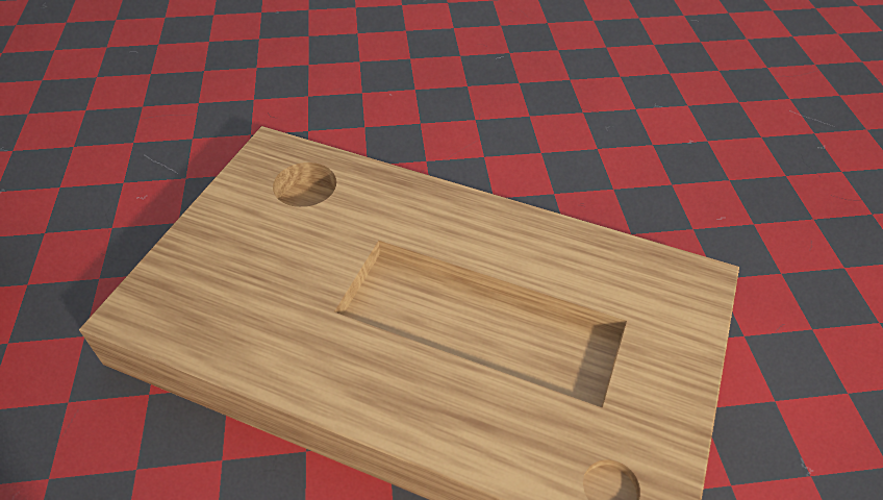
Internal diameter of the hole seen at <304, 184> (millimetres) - 26 mm
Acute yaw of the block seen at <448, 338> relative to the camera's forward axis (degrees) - 69°
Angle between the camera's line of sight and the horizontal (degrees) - 50°
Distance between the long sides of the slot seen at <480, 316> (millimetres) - 36 mm
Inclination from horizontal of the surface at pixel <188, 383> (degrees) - 90°
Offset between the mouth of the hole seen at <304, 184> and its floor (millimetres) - 12 mm
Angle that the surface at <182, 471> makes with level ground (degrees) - 0°
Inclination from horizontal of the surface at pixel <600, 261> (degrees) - 0°
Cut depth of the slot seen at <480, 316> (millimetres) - 8 mm
